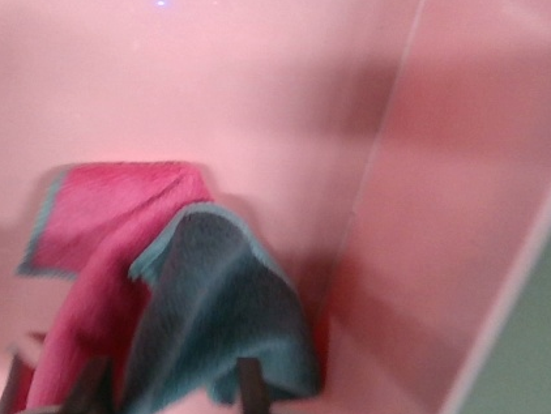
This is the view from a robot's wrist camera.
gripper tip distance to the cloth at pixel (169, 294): 3 cm.
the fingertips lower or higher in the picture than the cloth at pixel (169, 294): Lower.
